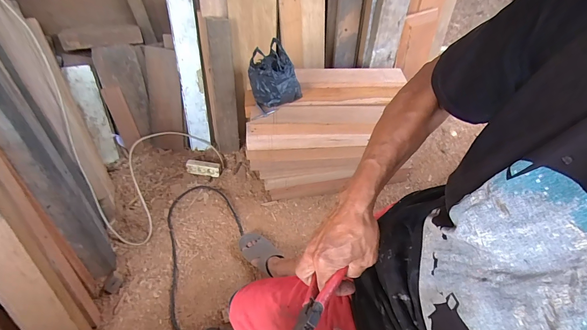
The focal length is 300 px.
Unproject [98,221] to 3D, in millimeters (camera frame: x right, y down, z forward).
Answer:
(-725, 208, 1112)

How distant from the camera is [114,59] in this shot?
1.238 metres

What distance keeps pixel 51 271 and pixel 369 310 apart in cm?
95.3

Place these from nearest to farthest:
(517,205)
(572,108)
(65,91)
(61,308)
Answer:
(572,108), (517,205), (61,308), (65,91)

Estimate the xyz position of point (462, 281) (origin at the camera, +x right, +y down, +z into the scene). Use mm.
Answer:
(178, 123, 316)

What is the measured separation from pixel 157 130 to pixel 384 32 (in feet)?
3.693

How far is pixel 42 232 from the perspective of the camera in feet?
2.951

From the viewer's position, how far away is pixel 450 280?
0.331 meters

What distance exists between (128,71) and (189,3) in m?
0.423

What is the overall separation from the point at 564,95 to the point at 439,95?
0.587 ft

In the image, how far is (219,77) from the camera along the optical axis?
1.275m

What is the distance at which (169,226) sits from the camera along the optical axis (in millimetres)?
1244

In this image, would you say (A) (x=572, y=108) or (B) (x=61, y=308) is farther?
(B) (x=61, y=308)

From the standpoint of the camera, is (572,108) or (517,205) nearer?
(572,108)

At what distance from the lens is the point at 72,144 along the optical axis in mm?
1119

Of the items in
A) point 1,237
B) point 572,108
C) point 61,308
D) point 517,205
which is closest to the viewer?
point 572,108

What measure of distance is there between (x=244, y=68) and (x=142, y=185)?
691 mm

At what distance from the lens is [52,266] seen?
0.907 meters

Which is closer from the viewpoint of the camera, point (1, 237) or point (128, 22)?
point (1, 237)

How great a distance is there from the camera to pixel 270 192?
4.248ft

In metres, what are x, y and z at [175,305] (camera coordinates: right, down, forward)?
(-0.431, 0.513, 1.095)

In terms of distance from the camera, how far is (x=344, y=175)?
132.1cm

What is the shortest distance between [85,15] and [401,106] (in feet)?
4.324
